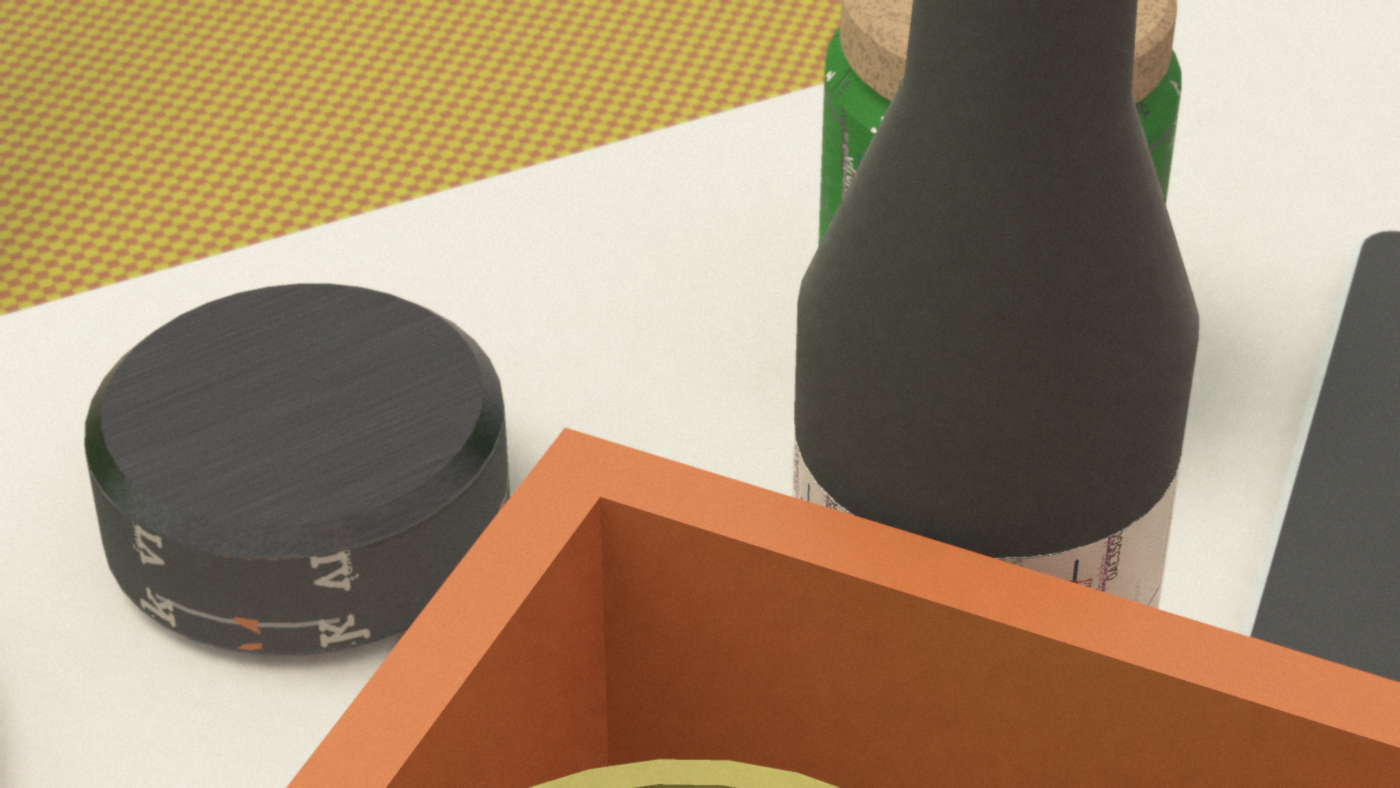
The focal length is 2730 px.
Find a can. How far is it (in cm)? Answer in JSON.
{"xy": [295, 466], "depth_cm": 53.7}
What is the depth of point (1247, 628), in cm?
54.1
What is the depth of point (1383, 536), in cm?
56.1
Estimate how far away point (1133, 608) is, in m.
0.385
